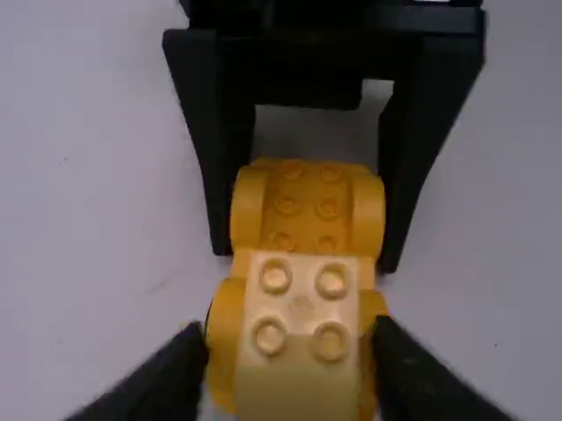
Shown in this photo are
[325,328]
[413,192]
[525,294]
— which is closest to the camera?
[325,328]

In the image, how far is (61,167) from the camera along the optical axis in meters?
0.169

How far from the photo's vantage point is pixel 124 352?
0.128 metres

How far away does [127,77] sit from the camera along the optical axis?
7.86 inches

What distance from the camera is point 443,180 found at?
0.541 feet

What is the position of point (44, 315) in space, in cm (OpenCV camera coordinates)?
(-9.7, 4.0, 13.4)

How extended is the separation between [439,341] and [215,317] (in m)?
0.086

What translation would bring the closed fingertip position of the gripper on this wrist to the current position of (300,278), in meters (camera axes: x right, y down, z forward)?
(0.003, -0.016, 0.005)

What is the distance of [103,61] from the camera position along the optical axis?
0.206m

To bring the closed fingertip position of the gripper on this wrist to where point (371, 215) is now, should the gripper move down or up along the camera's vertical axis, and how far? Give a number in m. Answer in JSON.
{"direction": "up", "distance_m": 0.034}

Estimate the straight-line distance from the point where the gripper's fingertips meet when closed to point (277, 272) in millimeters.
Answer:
19

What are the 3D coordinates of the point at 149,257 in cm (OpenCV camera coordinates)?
(-5.9, 1.9, 14.6)

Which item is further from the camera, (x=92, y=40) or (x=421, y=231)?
(x=92, y=40)

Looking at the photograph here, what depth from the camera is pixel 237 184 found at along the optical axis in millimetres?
128

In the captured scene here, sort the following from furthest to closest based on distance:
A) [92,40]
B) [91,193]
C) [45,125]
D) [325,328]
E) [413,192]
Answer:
[92,40] → [45,125] → [91,193] → [413,192] → [325,328]

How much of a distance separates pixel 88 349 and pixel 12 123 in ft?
0.445

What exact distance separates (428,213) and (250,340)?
0.104m

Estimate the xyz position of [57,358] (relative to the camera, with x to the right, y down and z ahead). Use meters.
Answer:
(-0.086, 0.054, 0.127)

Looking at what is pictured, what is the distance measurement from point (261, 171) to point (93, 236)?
82mm

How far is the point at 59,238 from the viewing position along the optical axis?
15.0 centimetres

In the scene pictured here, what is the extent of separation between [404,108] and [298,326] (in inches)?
3.10

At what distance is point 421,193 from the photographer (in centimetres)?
16.1

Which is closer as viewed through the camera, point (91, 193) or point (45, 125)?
point (91, 193)

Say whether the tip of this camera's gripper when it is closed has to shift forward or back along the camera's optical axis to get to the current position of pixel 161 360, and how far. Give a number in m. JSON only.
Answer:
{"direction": "back", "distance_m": 0.017}

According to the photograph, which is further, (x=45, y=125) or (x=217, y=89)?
(x=45, y=125)

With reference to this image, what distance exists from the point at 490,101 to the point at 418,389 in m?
0.176

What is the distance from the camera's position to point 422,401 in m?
0.073
